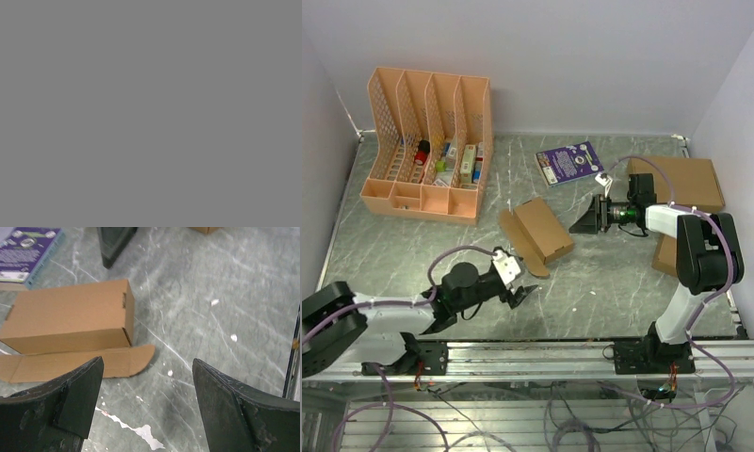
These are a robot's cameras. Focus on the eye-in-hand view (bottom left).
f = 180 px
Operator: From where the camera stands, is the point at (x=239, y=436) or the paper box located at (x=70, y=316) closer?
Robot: The point at (x=239, y=436) is closer.
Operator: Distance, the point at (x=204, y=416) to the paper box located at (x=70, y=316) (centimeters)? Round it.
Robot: roughly 21 cm
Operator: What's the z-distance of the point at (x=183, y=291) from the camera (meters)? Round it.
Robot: About 0.32 m.
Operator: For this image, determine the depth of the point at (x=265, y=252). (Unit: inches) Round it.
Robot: I'd estimate 14 in.
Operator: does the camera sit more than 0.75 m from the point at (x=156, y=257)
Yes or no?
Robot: No
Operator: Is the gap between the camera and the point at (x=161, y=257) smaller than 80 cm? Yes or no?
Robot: Yes
